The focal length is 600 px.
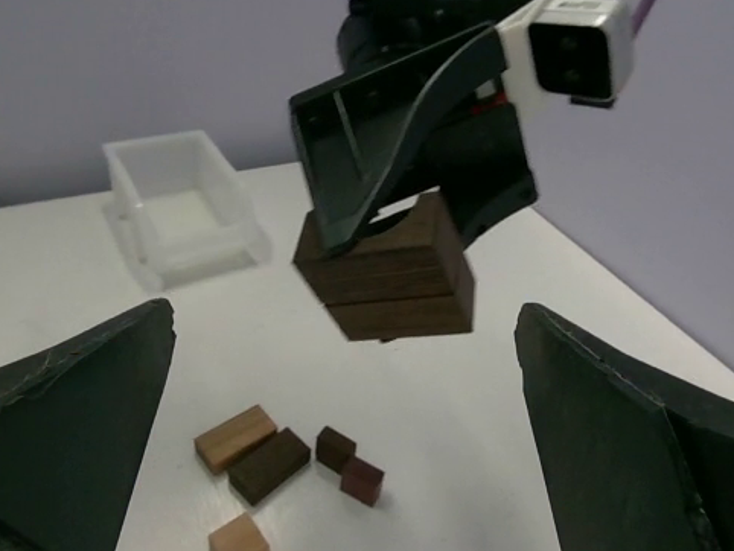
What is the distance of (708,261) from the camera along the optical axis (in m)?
0.62

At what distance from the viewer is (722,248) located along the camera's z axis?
1.978ft

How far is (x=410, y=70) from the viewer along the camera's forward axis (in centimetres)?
25.9

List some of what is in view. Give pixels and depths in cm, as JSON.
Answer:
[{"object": "white plastic tray", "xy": [178, 207], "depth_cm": 72.4}, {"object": "tan block", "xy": [236, 439], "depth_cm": 47.2}, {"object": "long dark block", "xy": [270, 465], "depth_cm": 45.9}]

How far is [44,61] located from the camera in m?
0.66

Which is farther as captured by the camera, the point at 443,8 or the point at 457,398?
the point at 457,398

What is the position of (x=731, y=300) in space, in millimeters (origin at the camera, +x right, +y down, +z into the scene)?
(371, 25, 609)

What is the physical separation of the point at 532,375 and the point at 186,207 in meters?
0.65

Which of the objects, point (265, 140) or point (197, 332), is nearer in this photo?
point (197, 332)

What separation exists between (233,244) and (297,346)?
0.14 metres

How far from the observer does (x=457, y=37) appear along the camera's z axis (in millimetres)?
255

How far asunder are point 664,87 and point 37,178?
2.407 feet

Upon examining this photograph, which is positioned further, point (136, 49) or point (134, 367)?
point (136, 49)

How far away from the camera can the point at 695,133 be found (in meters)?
0.60

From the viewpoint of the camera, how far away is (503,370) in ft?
1.90

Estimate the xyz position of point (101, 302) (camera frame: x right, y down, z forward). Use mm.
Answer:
(-262, 26, 589)

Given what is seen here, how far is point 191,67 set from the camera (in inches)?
29.18

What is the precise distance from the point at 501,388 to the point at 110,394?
484mm
